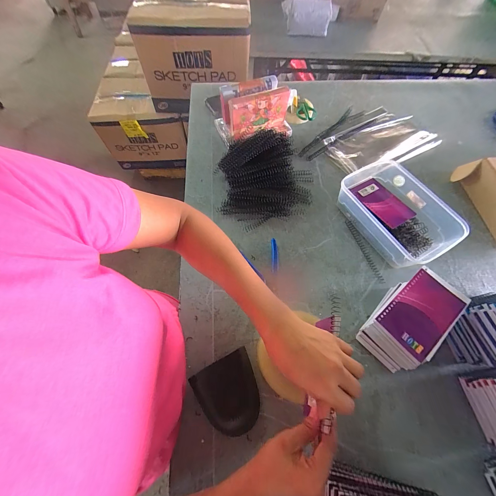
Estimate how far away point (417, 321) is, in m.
0.354
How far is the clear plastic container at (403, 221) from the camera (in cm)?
51.8
